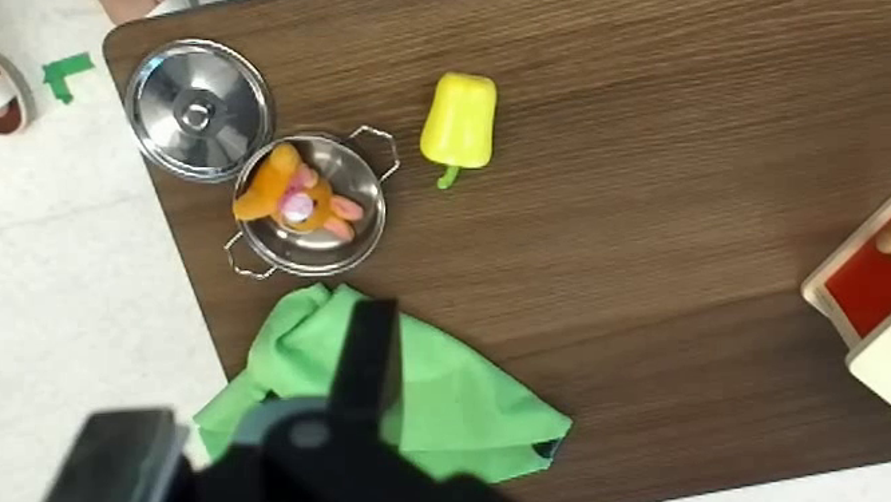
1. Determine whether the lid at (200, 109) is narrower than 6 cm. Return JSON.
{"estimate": false}
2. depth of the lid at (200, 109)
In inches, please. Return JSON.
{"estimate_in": 25.7}
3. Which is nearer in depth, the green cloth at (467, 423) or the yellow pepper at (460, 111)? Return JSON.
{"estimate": "yellow pepper"}
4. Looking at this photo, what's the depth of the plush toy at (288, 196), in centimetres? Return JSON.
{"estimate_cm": 63.3}
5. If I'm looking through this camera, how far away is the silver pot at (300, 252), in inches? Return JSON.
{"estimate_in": 26.9}
